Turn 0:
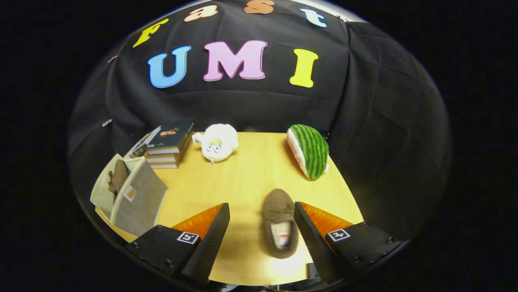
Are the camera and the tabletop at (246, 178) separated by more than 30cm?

yes

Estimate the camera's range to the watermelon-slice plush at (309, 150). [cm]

44.3cm

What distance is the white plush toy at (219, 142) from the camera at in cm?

49.4cm

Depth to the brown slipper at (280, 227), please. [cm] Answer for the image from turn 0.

25.9cm

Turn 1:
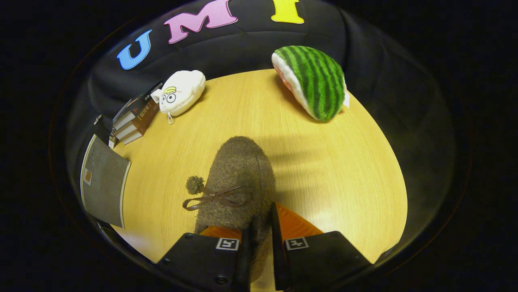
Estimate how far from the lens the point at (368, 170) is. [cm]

16.5cm

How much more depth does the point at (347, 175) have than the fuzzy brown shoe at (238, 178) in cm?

4.0cm

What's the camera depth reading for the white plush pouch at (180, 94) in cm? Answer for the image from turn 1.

29.0cm

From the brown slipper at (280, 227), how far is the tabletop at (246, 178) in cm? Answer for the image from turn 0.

24.1cm

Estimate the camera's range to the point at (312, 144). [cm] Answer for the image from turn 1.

21.5cm

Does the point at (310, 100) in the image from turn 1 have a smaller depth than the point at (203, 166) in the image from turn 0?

yes

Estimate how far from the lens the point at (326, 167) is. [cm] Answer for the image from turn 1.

18.7cm

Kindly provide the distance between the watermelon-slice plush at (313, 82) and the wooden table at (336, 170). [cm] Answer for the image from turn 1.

17.8cm

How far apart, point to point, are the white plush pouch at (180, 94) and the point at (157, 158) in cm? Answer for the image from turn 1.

21.0cm

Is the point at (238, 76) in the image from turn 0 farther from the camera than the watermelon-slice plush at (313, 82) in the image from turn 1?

yes

